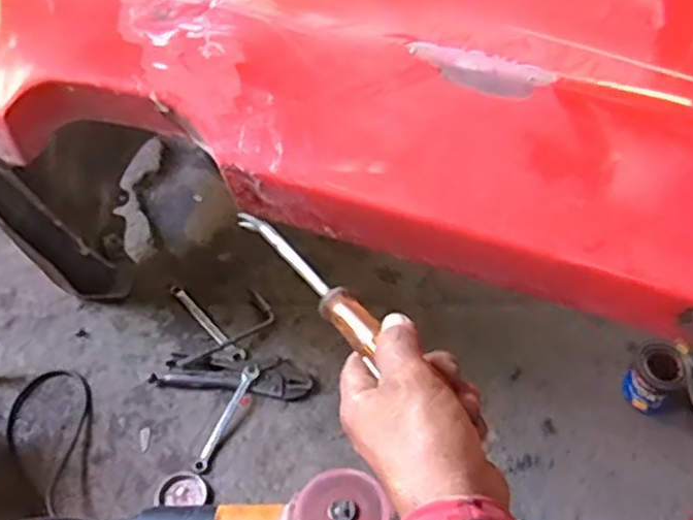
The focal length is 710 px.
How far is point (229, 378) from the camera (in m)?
0.961
